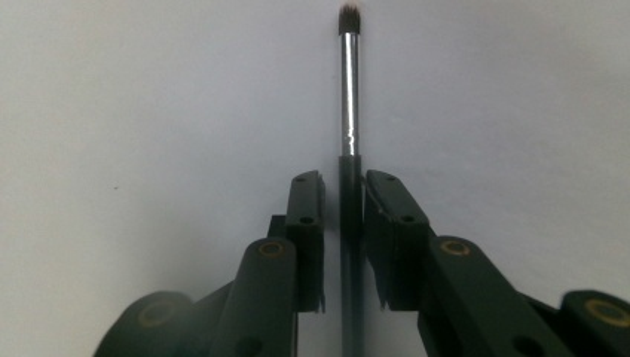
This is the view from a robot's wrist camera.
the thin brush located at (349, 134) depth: 0.11 m
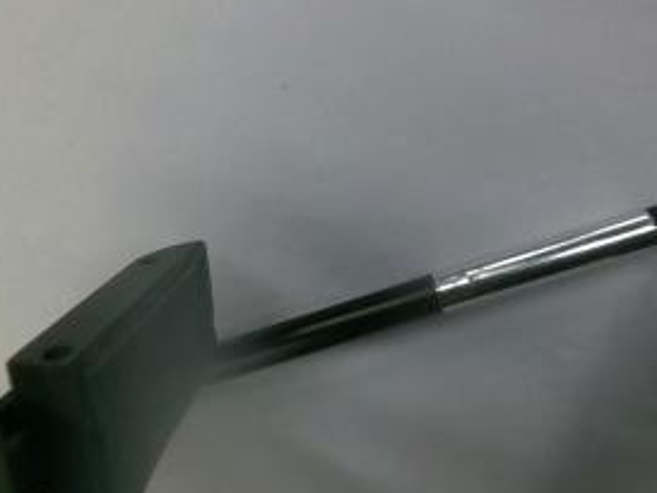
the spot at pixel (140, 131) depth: 0.12 m
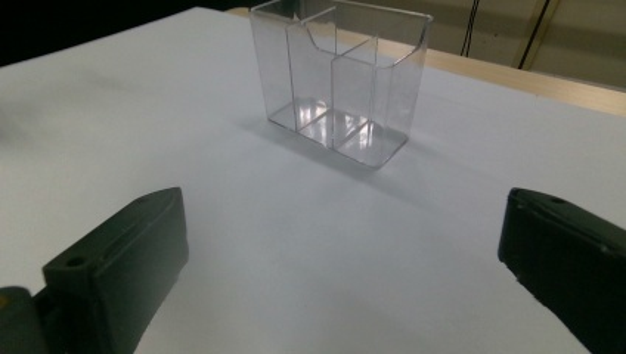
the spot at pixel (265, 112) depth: 0.32 m
